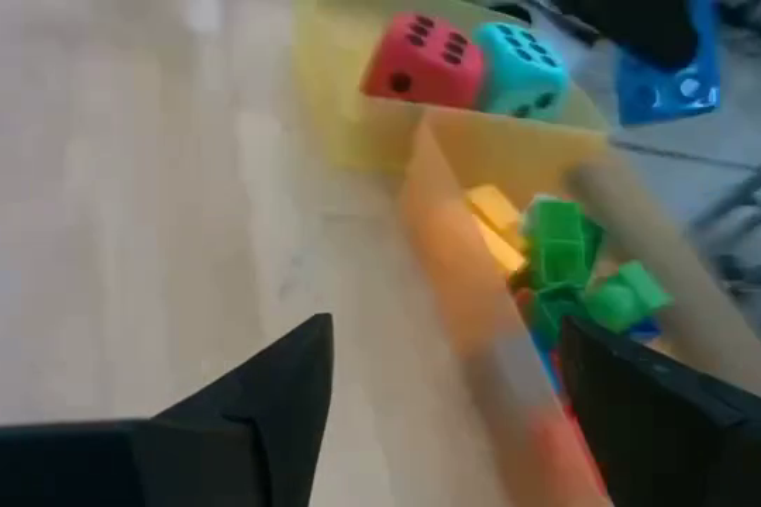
### Based on this camera view, which vertical direction (up or down) moves the gripper away from the yellow tray @ (365, 126)?
Down.

### The cyan die @ (524, 83) vs. the red die @ (424, 69): which is farther from the gripper fingertips?
The cyan die.

### Please say whether the yellow tray @ (365, 126) appears left or right of the cyan die @ (524, 83) in the photo.
Left.

